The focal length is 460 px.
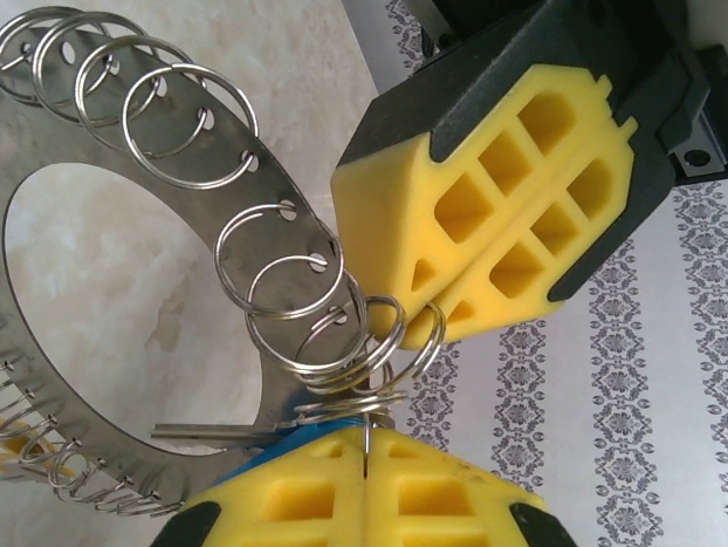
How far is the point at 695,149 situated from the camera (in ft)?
0.400

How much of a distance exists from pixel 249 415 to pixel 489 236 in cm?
39.0

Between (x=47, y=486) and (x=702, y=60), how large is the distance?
1.143 ft

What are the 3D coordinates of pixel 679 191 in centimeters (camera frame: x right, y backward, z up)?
(53.9, -78.0, 14.0)

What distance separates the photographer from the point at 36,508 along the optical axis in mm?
256

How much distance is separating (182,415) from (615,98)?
35.6cm

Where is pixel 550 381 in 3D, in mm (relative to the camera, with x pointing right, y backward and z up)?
(279, -684, -161)

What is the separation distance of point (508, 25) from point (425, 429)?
68.9 cm

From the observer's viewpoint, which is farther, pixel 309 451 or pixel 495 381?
pixel 495 381

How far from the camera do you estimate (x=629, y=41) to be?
94mm

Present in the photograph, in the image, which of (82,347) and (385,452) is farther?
(82,347)

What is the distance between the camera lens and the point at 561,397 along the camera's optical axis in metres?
0.665

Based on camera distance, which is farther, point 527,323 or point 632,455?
point 527,323

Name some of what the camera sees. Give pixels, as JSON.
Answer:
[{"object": "grey metal band", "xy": [107, 449]}]

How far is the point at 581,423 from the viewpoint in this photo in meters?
0.638

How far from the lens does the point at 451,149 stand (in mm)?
82

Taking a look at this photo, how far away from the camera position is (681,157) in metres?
0.125

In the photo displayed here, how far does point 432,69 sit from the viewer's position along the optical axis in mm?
104
